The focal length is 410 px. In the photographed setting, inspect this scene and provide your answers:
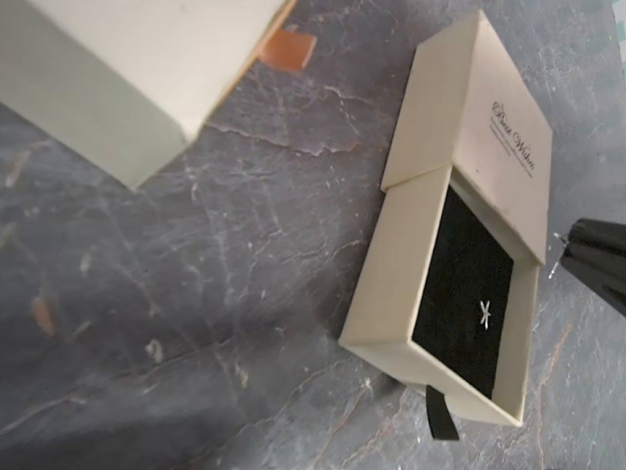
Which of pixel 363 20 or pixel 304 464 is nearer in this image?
pixel 304 464

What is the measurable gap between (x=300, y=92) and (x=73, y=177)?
72mm

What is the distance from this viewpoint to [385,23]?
0.186 meters

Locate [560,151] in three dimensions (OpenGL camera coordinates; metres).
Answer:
(0.203, 0.066, -0.307)

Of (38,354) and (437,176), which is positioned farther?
(437,176)

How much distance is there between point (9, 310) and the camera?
96mm

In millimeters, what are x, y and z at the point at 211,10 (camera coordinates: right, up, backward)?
(-18, 41, -92)

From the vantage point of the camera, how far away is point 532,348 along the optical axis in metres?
0.222

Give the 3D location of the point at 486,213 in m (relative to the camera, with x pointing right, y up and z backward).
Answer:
(0.070, 0.008, -0.155)

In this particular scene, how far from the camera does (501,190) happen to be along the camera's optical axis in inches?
6.14

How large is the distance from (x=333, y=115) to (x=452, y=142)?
0.144 feet

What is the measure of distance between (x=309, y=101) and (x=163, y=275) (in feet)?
0.241

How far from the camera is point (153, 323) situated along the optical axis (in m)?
0.109

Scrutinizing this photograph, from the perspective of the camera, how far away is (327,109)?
155 mm

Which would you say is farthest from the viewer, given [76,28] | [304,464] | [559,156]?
[559,156]

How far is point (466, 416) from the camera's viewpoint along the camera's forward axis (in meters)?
0.151

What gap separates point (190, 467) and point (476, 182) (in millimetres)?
120

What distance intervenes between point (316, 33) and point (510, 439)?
0.196 metres

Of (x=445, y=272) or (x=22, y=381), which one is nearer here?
(x=22, y=381)

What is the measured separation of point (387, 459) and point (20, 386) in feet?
0.341

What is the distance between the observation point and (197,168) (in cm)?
12.3

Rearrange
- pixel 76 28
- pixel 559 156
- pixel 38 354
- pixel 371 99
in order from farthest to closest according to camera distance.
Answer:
1. pixel 559 156
2. pixel 371 99
3. pixel 38 354
4. pixel 76 28

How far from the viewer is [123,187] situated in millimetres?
111
